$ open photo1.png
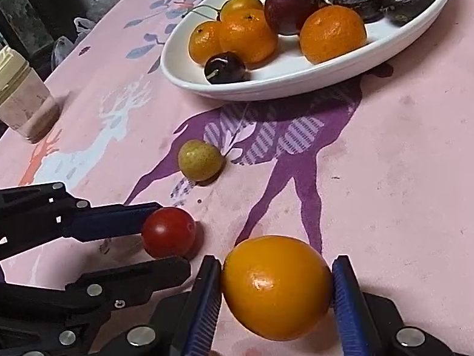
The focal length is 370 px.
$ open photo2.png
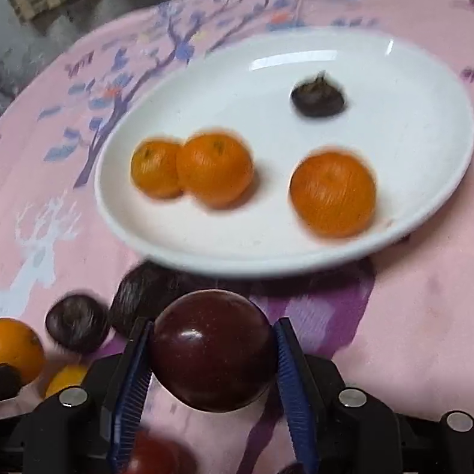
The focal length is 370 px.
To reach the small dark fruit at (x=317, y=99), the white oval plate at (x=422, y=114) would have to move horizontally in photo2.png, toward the left.
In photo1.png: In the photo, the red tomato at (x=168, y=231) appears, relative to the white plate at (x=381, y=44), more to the left.
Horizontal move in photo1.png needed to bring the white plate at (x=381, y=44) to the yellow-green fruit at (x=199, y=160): left.
